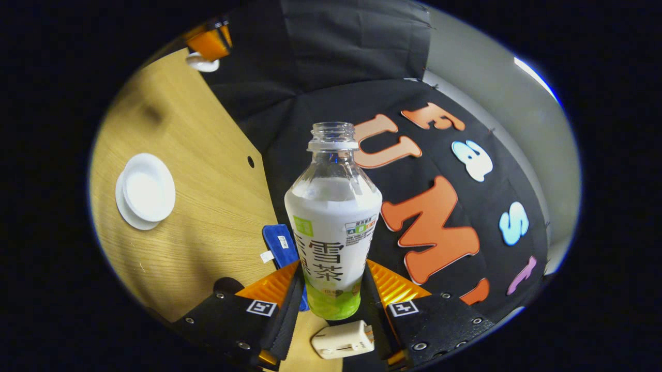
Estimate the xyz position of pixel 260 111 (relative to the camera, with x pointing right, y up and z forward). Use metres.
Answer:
(-0.382, 0.479, 0.723)

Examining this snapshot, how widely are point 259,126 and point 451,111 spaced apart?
1.111m

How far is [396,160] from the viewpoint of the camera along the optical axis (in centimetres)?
57.0

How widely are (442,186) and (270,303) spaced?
0.611 metres

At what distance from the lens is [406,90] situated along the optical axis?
79.4 centimetres

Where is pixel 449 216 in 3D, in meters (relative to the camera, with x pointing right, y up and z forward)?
(0.390, -0.096, 0.447)

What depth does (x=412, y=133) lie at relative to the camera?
2.059 feet

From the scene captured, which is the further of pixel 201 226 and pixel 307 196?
pixel 201 226

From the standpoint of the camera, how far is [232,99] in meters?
0.616

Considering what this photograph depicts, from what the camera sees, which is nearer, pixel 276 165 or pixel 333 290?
pixel 333 290

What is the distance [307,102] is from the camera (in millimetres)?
740

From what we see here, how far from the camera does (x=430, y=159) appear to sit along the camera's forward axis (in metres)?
0.556

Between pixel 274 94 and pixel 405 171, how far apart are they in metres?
0.752

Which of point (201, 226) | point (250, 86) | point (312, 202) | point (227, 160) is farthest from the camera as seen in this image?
point (250, 86)

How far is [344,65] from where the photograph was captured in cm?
66.8

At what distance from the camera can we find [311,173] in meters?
0.082

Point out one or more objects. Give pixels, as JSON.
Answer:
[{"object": "water bottle", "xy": [332, 217]}, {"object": "teacup", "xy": [148, 189]}]

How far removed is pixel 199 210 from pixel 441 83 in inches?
67.36
